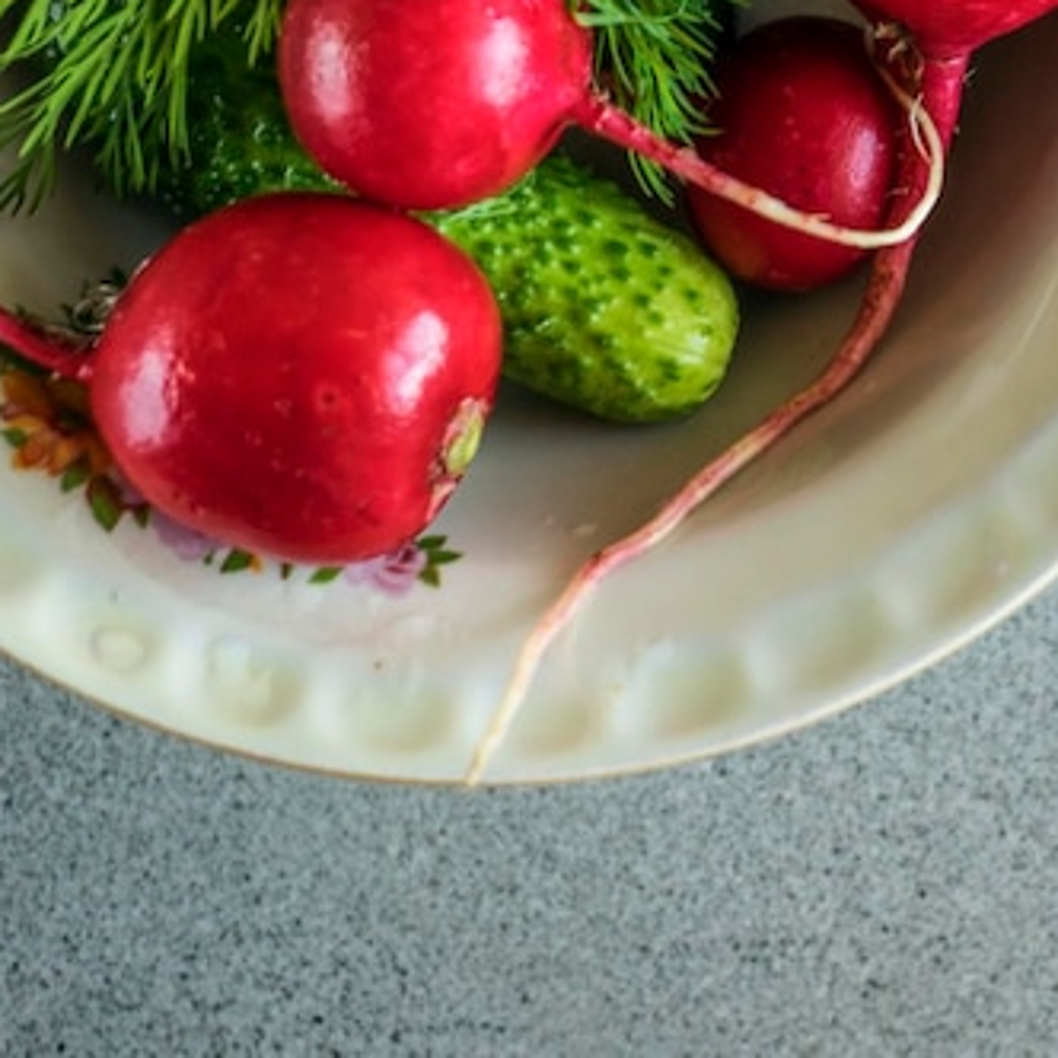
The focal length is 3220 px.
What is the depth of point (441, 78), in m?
0.284
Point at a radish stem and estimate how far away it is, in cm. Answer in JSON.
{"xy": [785, 412], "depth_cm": 31.4}
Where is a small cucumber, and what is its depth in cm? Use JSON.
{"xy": [530, 250], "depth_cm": 31.2}
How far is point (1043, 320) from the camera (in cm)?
30.6
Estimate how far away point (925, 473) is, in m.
0.303
